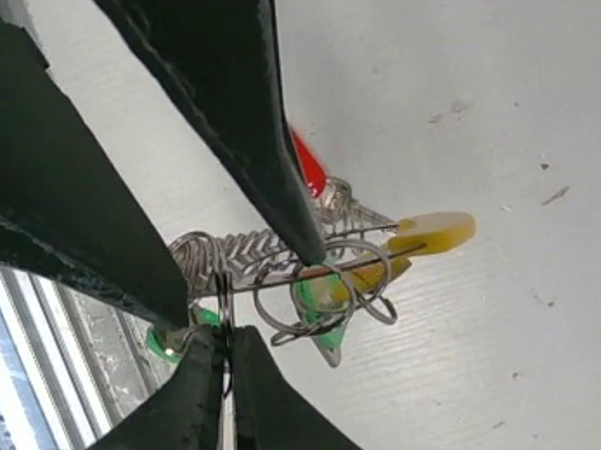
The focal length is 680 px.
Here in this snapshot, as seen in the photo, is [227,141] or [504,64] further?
[504,64]

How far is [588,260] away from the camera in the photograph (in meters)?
0.36

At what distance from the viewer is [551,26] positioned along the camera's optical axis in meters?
0.35

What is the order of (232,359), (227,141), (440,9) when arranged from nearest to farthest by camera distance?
(227,141)
(232,359)
(440,9)

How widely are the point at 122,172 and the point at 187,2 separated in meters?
0.32

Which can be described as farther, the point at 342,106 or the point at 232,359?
the point at 342,106

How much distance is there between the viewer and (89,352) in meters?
0.40

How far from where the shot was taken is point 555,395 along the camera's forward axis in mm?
373

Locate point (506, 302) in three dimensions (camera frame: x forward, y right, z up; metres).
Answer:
(0.370, 0.109, -0.042)

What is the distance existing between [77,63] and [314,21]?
5.28 inches

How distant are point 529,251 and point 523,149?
0.05 meters

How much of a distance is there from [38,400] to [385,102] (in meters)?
0.27

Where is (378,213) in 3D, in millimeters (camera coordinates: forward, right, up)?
(369, 41, 6)

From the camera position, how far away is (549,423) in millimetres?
375

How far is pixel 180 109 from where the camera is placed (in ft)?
0.29

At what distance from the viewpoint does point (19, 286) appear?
0.39 m

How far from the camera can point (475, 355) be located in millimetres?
375

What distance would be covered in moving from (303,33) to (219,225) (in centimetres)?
11.3

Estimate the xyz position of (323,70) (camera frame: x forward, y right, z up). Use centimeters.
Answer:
(36.4, 1.1, 8.2)

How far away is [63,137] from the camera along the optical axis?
114mm

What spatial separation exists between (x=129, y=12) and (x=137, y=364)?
1.145 feet

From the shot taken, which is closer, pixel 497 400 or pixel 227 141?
pixel 227 141

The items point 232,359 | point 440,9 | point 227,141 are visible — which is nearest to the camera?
point 227,141
